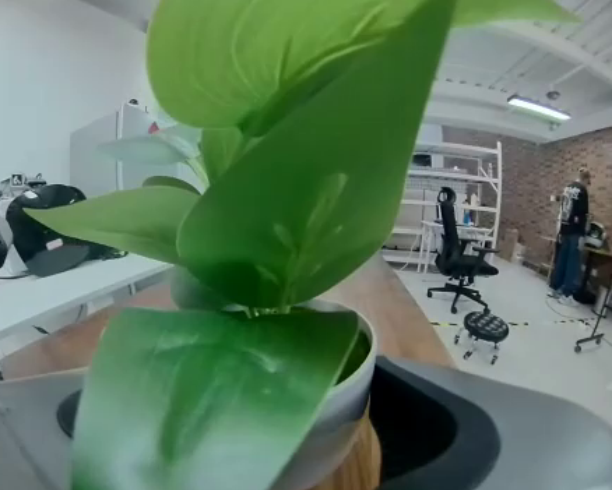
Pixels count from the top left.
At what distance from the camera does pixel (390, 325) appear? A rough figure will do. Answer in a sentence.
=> Relative to the camera, pixel (390, 325) sits at a depth of 32 cm.
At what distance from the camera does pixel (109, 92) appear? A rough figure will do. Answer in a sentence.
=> Relative to the camera, pixel (109, 92) sits at a depth of 101 cm.
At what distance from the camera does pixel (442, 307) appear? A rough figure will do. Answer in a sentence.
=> Relative to the camera, pixel (442, 307) sits at a depth of 193 cm.
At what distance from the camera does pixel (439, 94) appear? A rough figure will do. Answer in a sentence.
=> Relative to the camera, pixel (439, 94) sits at a depth of 254 cm.
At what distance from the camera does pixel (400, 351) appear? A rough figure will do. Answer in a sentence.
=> Relative to the camera, pixel (400, 351) sits at a depth of 25 cm.
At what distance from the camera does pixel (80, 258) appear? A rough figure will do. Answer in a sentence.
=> Relative to the camera, pixel (80, 258) sits at a depth of 43 cm.
